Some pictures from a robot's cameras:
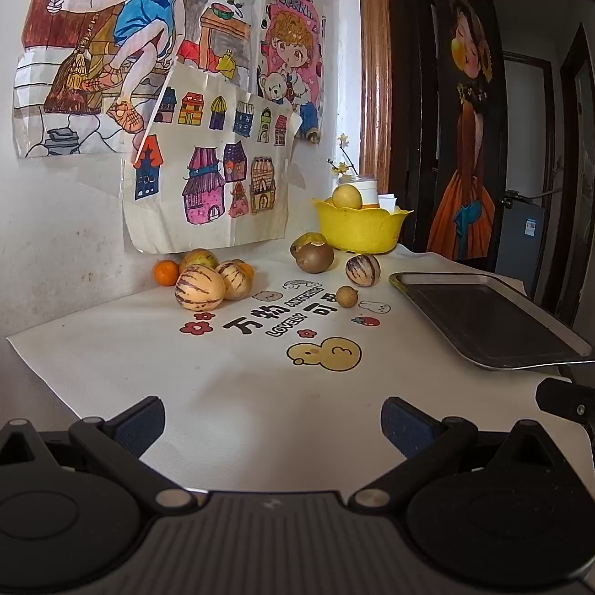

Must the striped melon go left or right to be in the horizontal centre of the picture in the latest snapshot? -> right
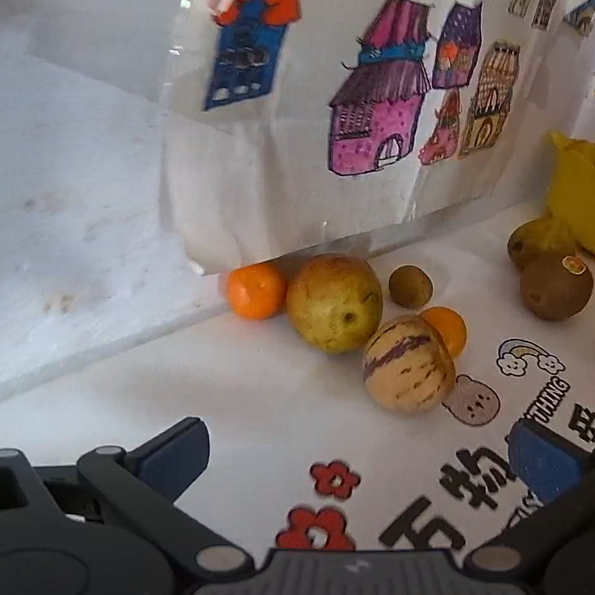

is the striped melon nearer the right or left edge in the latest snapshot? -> right
